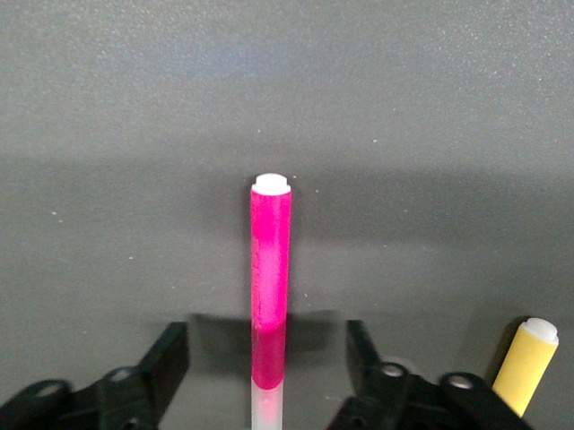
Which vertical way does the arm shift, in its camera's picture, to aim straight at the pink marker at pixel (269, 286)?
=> Move up in the image.
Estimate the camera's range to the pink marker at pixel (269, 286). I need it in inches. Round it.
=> I'd say 6 inches.
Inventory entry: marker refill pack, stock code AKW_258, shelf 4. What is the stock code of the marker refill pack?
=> AKW_258
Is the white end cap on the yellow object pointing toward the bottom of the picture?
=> No, its white end points toward the top of the picture.
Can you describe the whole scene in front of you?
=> A bright pink marker-like object with a white end lies on a plain grey surface, positioned between my two black gripper fingers. Part of a yellow object with a white end shows near the lower right corner. Soft shadows and a few tiny pale specks are visible on the surface.
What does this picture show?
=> It shows a wrist or gripper camera's view of a pink marker-like object and part of a yellow one on a grey surface, with black gripper fingers at the bottom.
